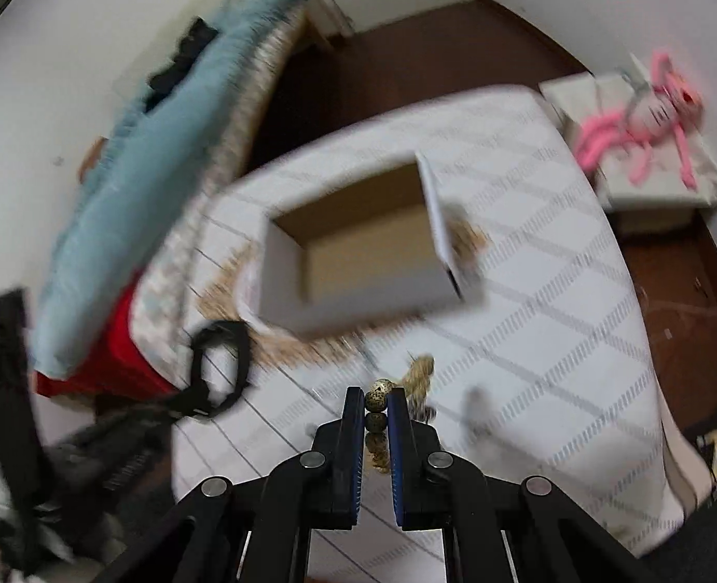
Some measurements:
* **the spot at (400, 300) observed depth:** 0.268 meters.
* **more remote of the spot at (593, 427) and the spot at (373, 216):** The spot at (373, 216).
* **the spot at (350, 68) distance from lens:** 1.406 meters.
* **shallower of the spot at (378, 527) and the spot at (292, 69):** The spot at (378, 527).
* **the spot at (542, 403) depth (from camera):** 0.208 meters.
